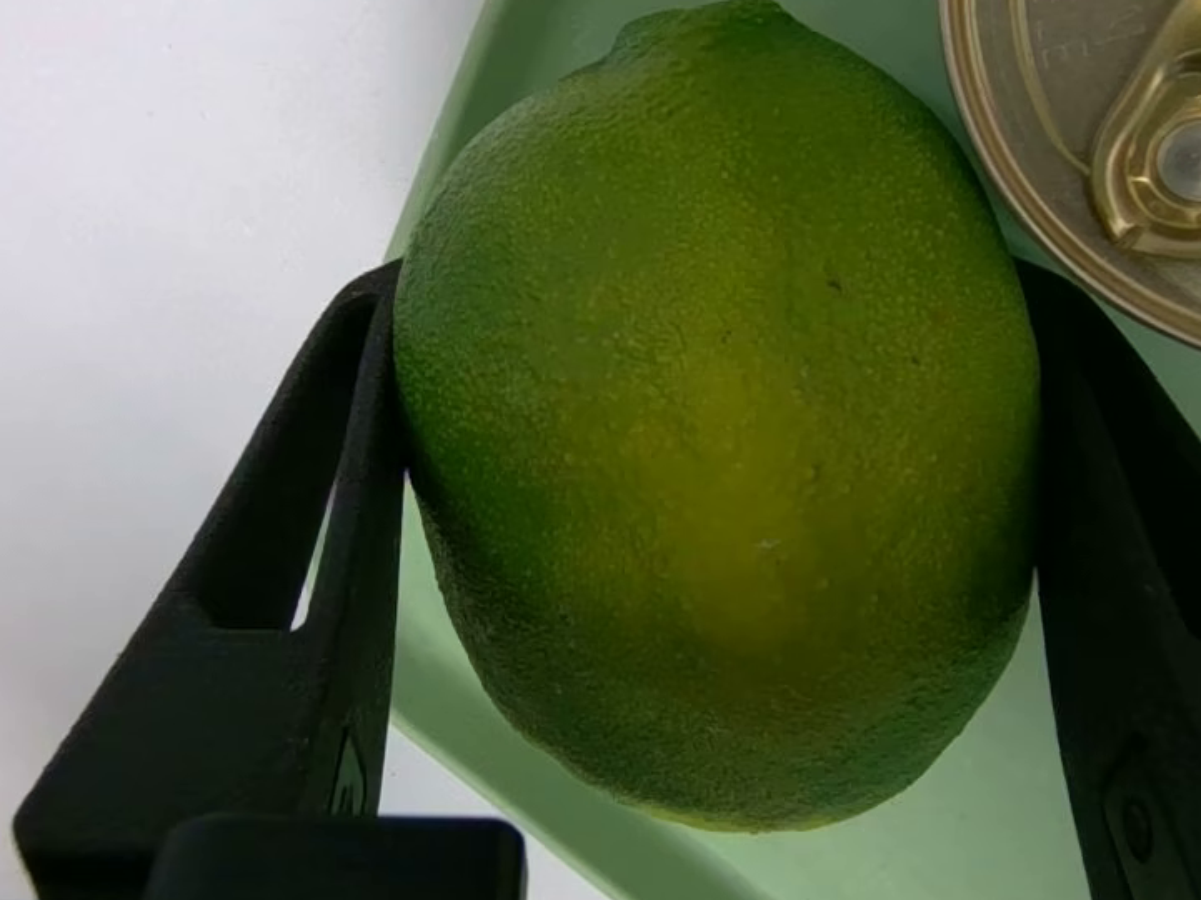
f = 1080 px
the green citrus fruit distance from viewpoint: 86 millimeters.
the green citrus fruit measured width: 58 millimeters.
